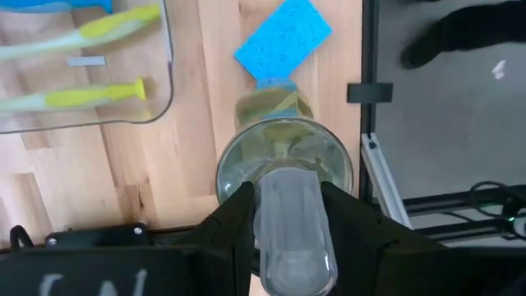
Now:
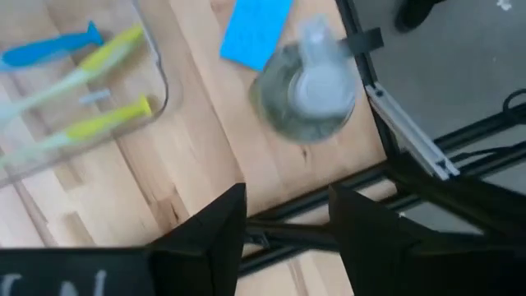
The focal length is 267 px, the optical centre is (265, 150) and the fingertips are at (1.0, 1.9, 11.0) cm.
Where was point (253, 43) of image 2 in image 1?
[270, 62]
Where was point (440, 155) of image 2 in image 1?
[404, 216]
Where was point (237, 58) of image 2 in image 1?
[248, 69]
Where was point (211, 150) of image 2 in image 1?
[195, 150]
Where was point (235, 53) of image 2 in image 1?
[249, 63]
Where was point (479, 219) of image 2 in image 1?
out of view
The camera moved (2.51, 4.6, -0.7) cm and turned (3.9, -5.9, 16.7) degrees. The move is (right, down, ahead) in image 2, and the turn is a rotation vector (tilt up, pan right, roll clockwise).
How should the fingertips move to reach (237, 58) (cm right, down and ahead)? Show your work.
Same point in image 1: (248, 69)
Lens distortion: small
Without the rotation = (248, 69) rotated by (-3.9, 5.9, -16.7) degrees = (256, 93)
Disparity in y = 93 - 58 = 35 px
Pixels from centre = 93 - 150 = -57 px
Depth = (focal length · move down - pixels from centre · move ahead) / disparity = (267 · 4.6 - (-57) · (-0.7)) / 35 = (1228.2 - 39.9) / 35 = 1188.3 / 35 = 34.0 cm
Right of the camera = (x - centre x) · depth / focal length = (237 - 265) · 34.0 / 267 = -3.6 cm
Down from the camera = (y - centre y) · depth / focal length = (58 - 150) · 34.0 / 267 = -11.7 cm
From the fingertips = (right, down, depth) - fingertips = (-3.6, -11.7, 34.0) - (1.0, 1.9, 11.0) = (-4.6, -13.6, 23.0) cm
Between the fingers? no
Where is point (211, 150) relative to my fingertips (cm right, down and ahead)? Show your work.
Same point in image 1: (195, 150)
Lens distortion: small
Without the rotation = (195, 150) rotated by (-3.9, 5.9, -16.7) degrees = (229, 184)
Disparity in y = 184 - 150 = 34 px
Pixels from centre = 184 - 150 = 34 px
Depth = (focal length · move down - pixels from centre · move ahead) / disparity = (267 · 4.6 - 34 · (-0.7)) / 34 = (1228.2 - (-23.8)) / 34 = 1252 / 34 = 36.8 cm
Right of the camera = (x - centre x) · depth / focal length = (211 - 265) · 36.8 / 267 = -7.4 cm
Down from the camera = (y - centre y) · depth / focal length = (150 - 150) · 36.8 / 267 = 0.0 cm
From the fingertips = (right, down, depth) - fingertips = (-7.4, 0.0, 36.8) - (1.0, 1.9, 11.0) = (-8.4, -1.9, 25.8) cm
Between the fingers? no
